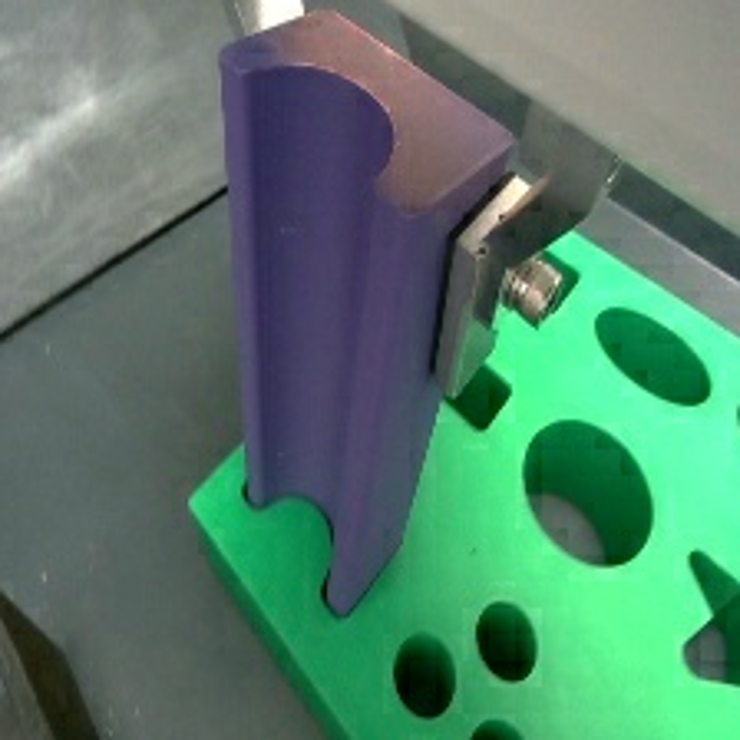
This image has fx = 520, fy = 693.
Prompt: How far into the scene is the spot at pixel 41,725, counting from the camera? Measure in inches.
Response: That's 6 inches.

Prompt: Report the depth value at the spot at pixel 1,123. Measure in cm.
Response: 32 centimeters, roughly.

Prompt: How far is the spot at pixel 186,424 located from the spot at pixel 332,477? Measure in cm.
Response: roughly 13 centimeters

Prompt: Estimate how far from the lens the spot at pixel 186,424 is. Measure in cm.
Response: It's roughly 29 centimeters from the lens.

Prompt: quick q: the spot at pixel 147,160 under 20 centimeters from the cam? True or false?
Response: false

